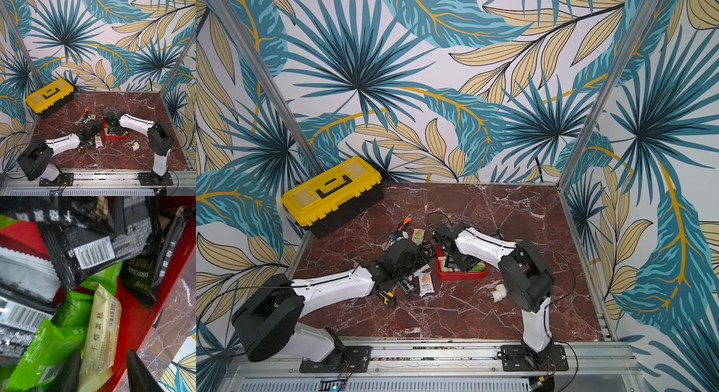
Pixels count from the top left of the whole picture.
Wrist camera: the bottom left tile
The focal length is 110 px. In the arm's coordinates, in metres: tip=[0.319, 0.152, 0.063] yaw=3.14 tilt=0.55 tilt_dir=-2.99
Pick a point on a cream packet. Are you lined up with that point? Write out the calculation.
Cream packet: pixel (102, 332)
Going straight down, the gripper lands at: (103, 355)
Error right in the picture ≈ 0.000 m
Error up in the picture ≈ 0.022 m
Picture right, in the arm's axes = (cos(yaw), sin(yaw)) = (cos(3.14), sin(3.14)) = (-1.000, 0.002)
Picture up, in the arm's axes = (-sin(yaw), cos(yaw)) = (-0.002, -1.000)
Move = error right × picture right + error up × picture up = 0.000 × (-1.000, 0.002) + 0.022 × (-0.002, -1.000) = (0.000, -0.022) m
New position = tip + move = (0.319, 0.152) + (0.000, -0.022) = (0.319, 0.130) m
Distance to move = √(0.000² + (-0.022)²) = 0.022 m
Lined up (within 0.02 m)? 0.022 ≥ 0.02, so no
